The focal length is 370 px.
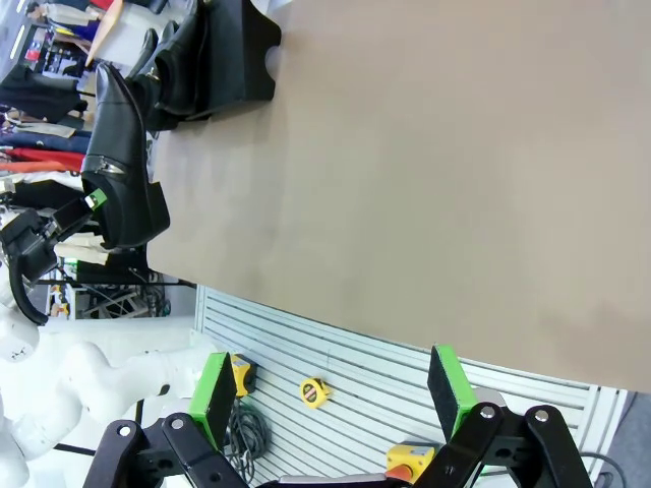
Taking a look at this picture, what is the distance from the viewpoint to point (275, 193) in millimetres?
621

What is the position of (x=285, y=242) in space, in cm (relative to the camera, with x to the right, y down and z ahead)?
(-6.5, -1.6, 59.9)

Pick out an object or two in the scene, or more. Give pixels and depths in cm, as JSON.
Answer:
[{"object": "stand", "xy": [231, 50], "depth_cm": 59.2}, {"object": "held shoe", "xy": [118, 168], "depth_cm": 43.6}, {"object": "yellow tape measure", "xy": [313, 390], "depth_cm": 70.8}]

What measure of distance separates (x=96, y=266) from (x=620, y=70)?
3.162 meters

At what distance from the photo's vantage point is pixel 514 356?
0.358 metres

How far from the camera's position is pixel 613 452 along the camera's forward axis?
13.86 inches

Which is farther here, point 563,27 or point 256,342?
point 256,342

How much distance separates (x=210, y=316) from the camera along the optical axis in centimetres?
100.3

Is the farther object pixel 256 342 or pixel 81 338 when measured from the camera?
pixel 81 338

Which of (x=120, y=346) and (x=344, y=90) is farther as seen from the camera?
(x=120, y=346)

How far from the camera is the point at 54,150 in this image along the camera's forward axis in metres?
1.395

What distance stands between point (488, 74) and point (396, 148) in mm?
157

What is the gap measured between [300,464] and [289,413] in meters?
0.128

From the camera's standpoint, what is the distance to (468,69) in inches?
15.62

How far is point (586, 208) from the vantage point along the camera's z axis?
1.018 feet

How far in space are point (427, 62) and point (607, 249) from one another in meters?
0.322

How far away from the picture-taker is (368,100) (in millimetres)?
497

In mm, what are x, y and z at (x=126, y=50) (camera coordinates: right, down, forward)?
(-2037, -2077, 3010)
